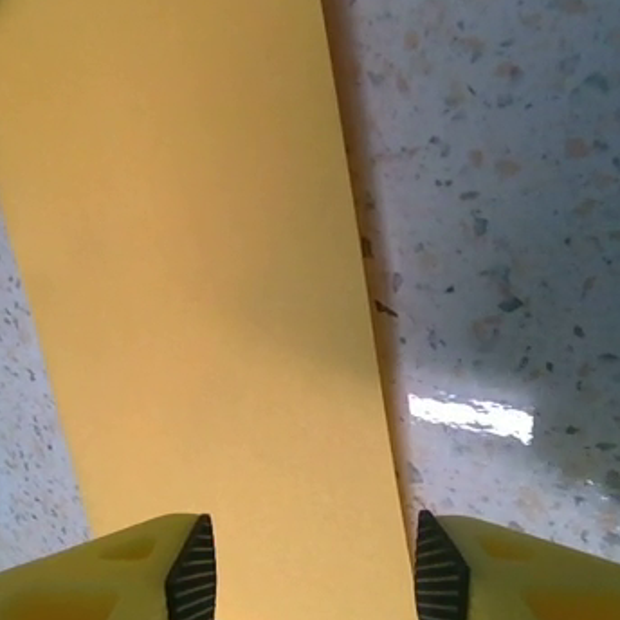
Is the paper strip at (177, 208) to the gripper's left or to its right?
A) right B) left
B) left

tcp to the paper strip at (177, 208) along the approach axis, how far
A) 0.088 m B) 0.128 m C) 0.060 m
C) 0.060 m

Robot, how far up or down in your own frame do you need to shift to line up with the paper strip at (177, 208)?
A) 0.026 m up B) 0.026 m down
A) 0.026 m up

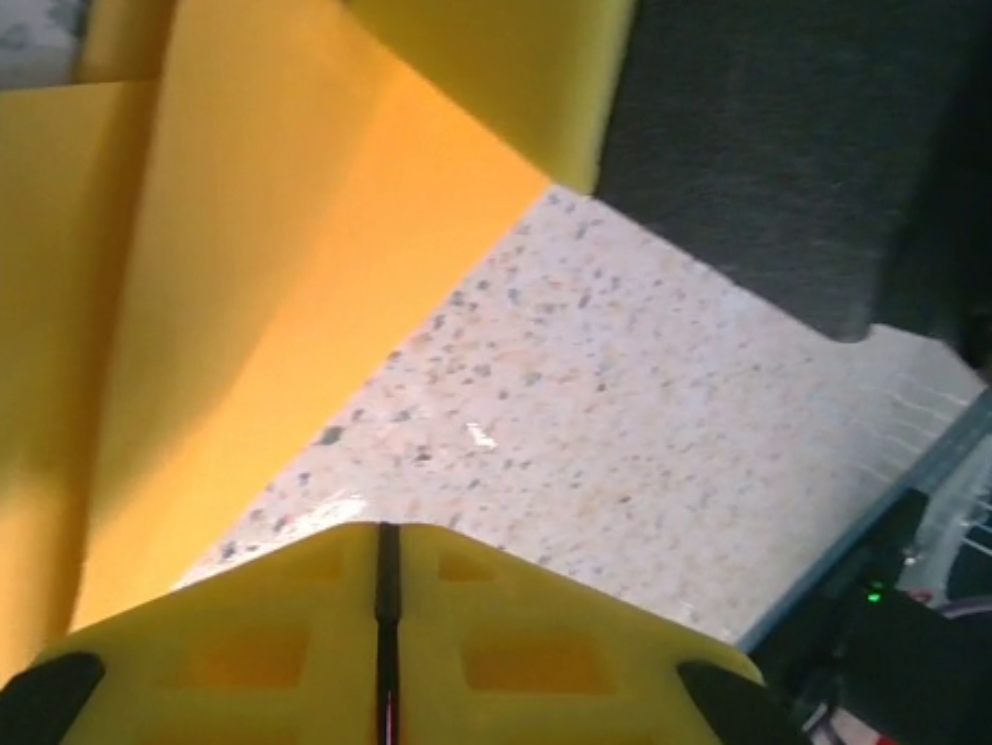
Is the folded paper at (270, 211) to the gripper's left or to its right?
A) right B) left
B) left

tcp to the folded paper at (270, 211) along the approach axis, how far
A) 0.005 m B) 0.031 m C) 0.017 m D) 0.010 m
B) 0.031 m

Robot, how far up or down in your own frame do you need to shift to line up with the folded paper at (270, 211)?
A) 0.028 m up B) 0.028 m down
A) 0.028 m up

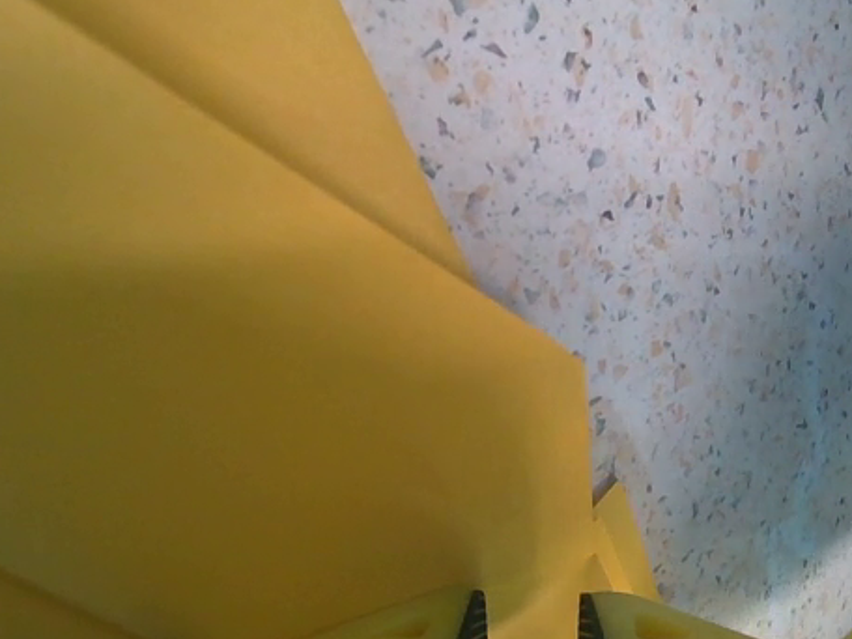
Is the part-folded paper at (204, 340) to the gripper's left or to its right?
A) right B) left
B) left

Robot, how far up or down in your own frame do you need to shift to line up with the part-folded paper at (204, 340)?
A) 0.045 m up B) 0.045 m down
A) 0.045 m up

